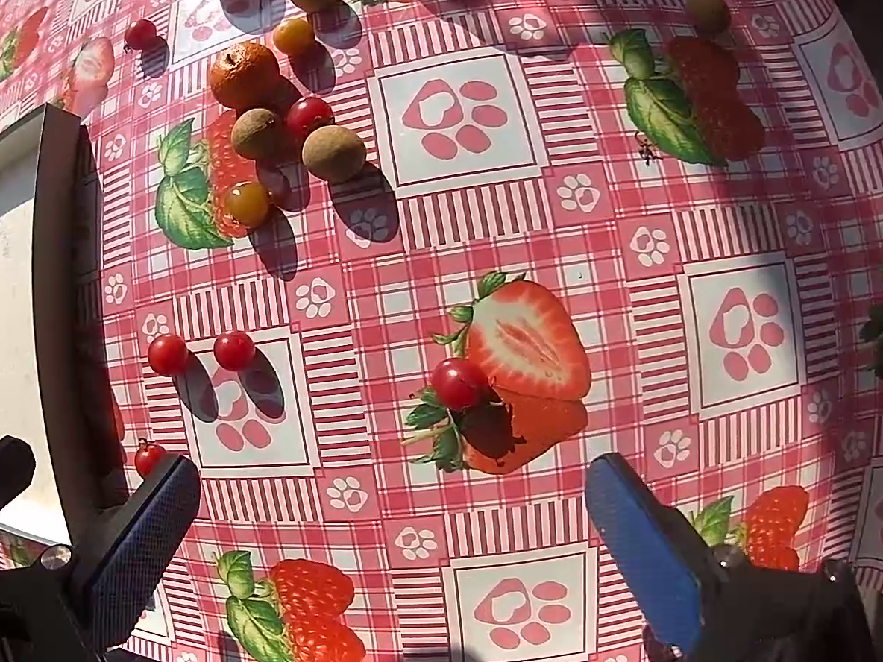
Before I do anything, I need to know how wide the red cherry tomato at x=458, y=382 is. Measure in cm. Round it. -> The real width of the red cherry tomato at x=458, y=382 is roughly 2 cm.
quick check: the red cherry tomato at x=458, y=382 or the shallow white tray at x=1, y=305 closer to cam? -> Looking at the red cherry tomato at x=458, y=382 and the shallow white tray at x=1, y=305, the camera sits closer to the red cherry tomato.
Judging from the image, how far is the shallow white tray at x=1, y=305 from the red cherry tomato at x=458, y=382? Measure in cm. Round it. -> Measured point to point, the shallow white tray at x=1, y=305 and the red cherry tomato at x=458, y=382 are 33 cm apart.
